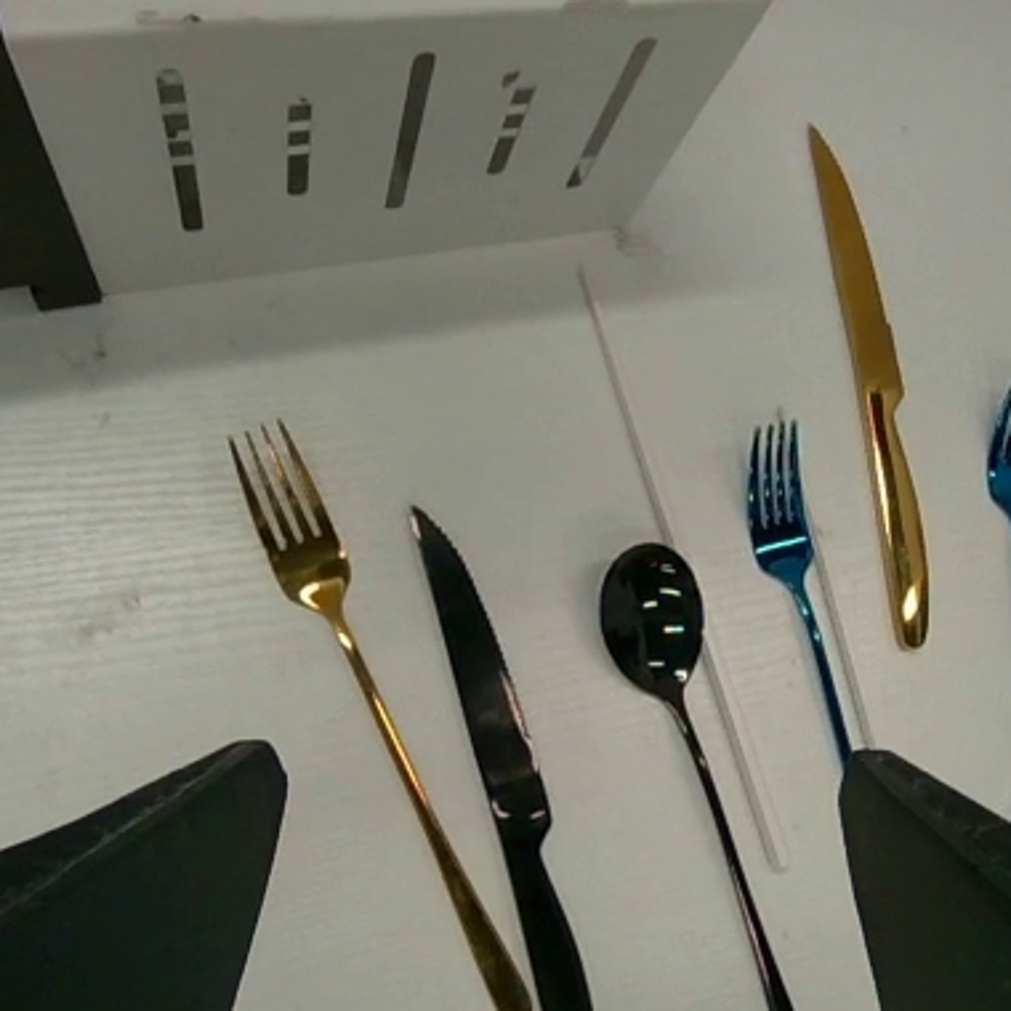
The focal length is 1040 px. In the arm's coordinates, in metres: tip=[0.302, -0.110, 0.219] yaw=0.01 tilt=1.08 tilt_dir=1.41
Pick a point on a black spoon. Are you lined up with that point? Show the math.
Black spoon: at (653, 605)
Where the gripper would land if it went straight down: (396, 802)
Error right in the picture ≈ 0.080 m
Error up in the picture ≈ 0.065 m
Picture right, in the arm's axes = (cos(yaw), sin(yaw)) = (cos(0.01), sin(0.01)) = (1.000, 0.010)
Picture up, in the arm's axes = (-sin(yaw), cos(yaw)) = (-0.010, 1.000)
Move = error right × picture right + error up × picture up = 0.080 × (1.000, 0.010) + 0.065 × (-0.010, 1.000) = (0.079, 0.066) m
Goal = tip + move = (0.302, -0.110) + (0.079, 0.066) = (0.381, -0.044) m
Length of the move = √(0.079² + 0.066²) = 0.103 m
Lined up (within 0.02 m)? 0.103 ≥ 0.02, so no
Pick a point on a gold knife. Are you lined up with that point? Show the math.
Gold knife: at (850, 248)
Where the gripper would land if it went straight down: (396, 802)
Error right in the picture ≈ 0.170 m
Error up in the picture ≈ 0.221 m
Picture right, in the arm's axes = (cos(yaw), sin(yaw)) = (cos(0.01), sin(0.01)) = (1.000, 0.010)
Picture up, in the arm's axes = (-sin(yaw), cos(yaw)) = (-0.010, 1.000)
Move = error right × picture right + error up × picture up = 0.170 × (1.000, 0.010) + 0.221 × (-0.010, 1.000) = (0.168, 0.223) m
Goal = tip + move = (0.302, -0.110) + (0.168, 0.223) = (0.470, 0.113) m
Length of the move = √(0.168² + 0.223²) = 0.279 m
Lined up (within 0.02 m)? 0.279 ≥ 0.02, so no
